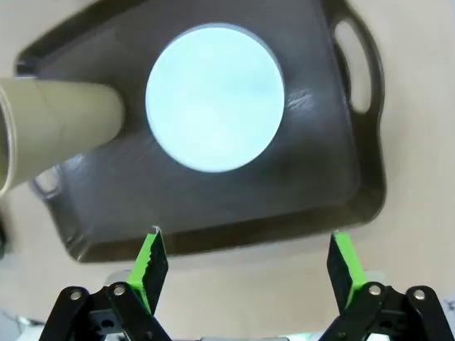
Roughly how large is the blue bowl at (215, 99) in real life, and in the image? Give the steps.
Physical size ≈ 11.8 cm
Opposite edges: (215, 24), (215, 172)
Apparent size = 172 - 24 = 148 px
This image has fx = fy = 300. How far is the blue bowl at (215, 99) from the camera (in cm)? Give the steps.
Distance = focal length * physical size / apparent size = 300 * 11.8 / 148 = 23.9 cm
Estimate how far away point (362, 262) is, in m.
0.30
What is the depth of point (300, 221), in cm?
29.1
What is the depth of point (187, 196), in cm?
31.4
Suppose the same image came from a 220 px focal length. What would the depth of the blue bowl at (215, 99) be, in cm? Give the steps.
Distance = focal length * physical size / apparent size = 220 * 11.8 / 148 = 17.5 cm
